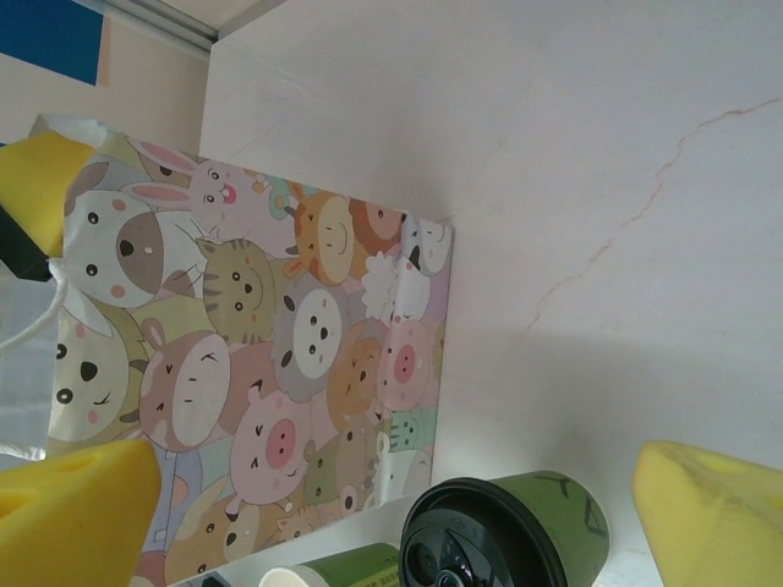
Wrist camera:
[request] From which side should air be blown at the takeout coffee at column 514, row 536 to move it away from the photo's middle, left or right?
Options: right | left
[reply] left
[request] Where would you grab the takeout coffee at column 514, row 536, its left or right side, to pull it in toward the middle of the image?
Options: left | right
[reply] left
